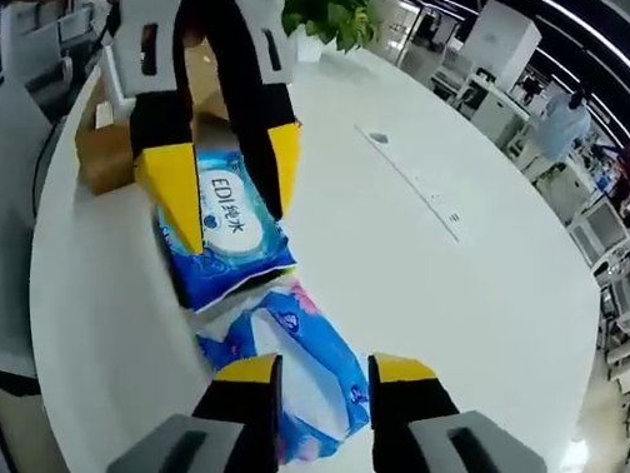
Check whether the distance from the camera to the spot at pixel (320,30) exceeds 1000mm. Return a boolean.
false
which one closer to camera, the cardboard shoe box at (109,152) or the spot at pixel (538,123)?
cardboard shoe box at (109,152)
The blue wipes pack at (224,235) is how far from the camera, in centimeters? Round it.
23
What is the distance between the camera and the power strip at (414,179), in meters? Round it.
0.43
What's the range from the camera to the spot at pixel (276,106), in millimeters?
118
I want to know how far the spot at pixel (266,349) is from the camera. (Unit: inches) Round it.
6
